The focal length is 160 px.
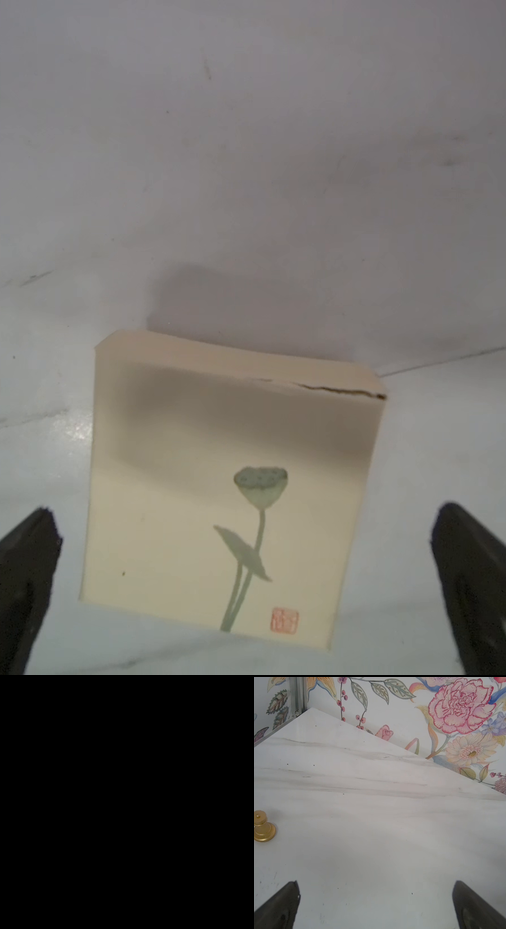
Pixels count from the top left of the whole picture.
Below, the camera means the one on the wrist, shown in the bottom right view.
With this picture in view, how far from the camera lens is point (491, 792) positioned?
52.3 cm

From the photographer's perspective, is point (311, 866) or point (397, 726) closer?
point (311, 866)

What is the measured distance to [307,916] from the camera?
0.191 m

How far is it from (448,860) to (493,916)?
26.2 centimetres

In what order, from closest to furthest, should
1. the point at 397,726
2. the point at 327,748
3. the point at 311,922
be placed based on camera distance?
the point at 311,922, the point at 327,748, the point at 397,726

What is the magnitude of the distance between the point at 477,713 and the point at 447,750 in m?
0.115

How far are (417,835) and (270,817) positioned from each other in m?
0.264

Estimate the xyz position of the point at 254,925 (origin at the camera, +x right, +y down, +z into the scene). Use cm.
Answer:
(-5.1, 4.6, 6.3)

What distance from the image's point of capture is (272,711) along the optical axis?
0.409 metres

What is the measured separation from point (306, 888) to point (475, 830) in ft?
1.242

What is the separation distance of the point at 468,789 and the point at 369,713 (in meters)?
0.371

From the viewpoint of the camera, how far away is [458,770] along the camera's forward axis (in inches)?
21.37

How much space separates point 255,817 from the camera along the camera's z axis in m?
0.196

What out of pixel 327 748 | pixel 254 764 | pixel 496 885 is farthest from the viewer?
pixel 327 748

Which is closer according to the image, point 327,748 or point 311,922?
point 311,922

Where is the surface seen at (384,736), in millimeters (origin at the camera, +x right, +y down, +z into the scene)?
(15, -202, 514)

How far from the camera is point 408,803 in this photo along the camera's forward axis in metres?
0.369

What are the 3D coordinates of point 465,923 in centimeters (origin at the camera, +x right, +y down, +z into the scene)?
(4.5, 6.0, 8.5)

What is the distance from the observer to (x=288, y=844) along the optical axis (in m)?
0.232

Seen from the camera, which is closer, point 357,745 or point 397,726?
point 357,745

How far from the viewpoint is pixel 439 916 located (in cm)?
24.3

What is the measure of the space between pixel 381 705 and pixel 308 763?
26.9cm

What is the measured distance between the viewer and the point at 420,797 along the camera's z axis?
1.291 ft
